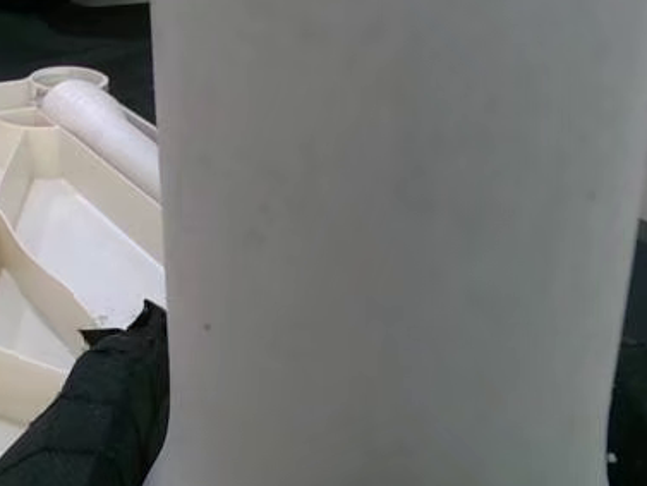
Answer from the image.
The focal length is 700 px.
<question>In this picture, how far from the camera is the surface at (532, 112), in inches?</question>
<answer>2.0 inches</answer>
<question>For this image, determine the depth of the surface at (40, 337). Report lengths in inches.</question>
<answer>10.9 inches</answer>
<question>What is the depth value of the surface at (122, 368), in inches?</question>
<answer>3.0 inches</answer>
